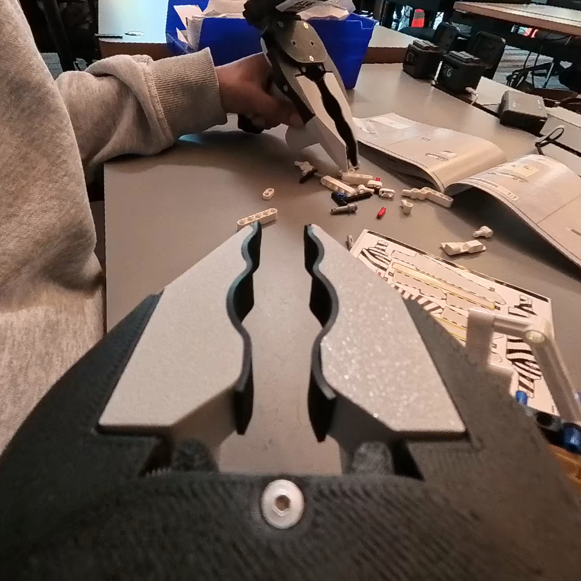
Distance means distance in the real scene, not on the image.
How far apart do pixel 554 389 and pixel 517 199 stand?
0.804ft

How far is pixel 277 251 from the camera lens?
276mm

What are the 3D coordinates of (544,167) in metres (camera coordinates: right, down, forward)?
(0.255, -0.126, 0.354)

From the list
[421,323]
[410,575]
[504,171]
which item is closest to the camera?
[410,575]

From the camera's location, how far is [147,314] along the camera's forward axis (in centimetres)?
8.8

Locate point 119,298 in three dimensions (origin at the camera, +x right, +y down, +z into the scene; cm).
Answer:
(-11.2, 0.4, 23.0)

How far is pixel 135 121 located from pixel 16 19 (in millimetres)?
167

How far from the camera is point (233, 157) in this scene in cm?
38.1

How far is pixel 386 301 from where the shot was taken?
94 millimetres

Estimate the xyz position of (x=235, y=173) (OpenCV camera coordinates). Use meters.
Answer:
(-0.058, -0.122, 0.356)

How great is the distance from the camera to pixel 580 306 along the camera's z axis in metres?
0.266

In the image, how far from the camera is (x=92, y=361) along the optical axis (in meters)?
0.076

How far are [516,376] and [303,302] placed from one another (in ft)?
0.435

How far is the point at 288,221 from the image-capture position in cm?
30.7

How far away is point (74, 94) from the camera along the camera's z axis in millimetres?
315

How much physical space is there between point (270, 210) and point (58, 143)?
158 mm

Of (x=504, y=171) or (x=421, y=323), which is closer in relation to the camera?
(x=421, y=323)

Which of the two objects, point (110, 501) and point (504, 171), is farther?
point (504, 171)

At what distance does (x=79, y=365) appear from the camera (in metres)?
0.076

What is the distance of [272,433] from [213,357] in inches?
4.62

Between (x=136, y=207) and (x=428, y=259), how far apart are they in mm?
247

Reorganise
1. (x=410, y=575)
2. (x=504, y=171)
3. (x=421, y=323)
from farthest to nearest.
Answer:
(x=504, y=171) > (x=421, y=323) > (x=410, y=575)
